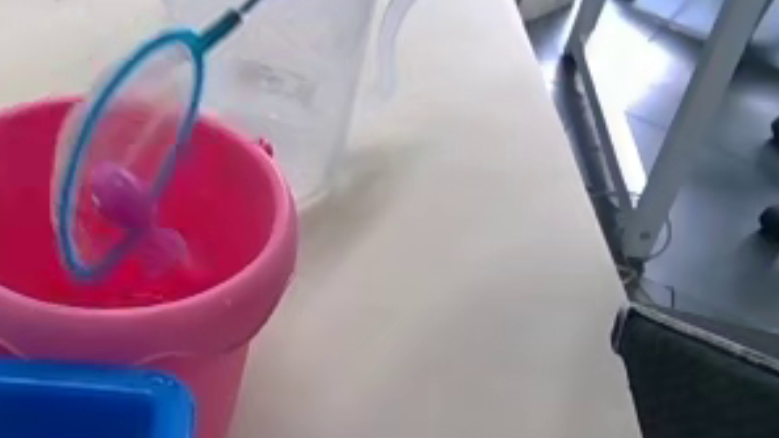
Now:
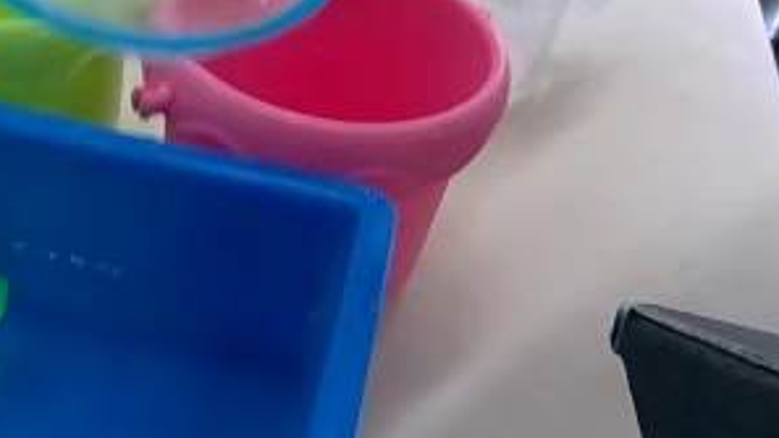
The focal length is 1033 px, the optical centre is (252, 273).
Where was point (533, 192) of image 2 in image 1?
[347, 299]
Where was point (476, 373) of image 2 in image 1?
out of view
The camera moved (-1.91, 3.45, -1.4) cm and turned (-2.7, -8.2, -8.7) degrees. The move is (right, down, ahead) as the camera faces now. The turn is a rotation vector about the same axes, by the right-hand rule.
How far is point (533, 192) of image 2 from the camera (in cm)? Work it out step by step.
In image 1: (347, 299)
Lens distortion: small
With the camera's turn undone = (347, 299) rotated by (2.7, 8.2, 8.7) degrees = (497, 276)
Disparity in y = 276 - 192 = 84 px
Pixels from centre = 276 - 273 = 3 px
Depth = (focal length · move down - pixels from centre · move ahead) / disparity = (1033 · 3.45 - 3 · (-1.4)) / 84 = (3563.85 - (-4.2)) / 84 = 3568.05 / 84 = 42.5 cm
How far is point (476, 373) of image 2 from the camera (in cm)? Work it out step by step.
In image 1: out of view, so can't triangulate
Depth ≈ 33.7 cm
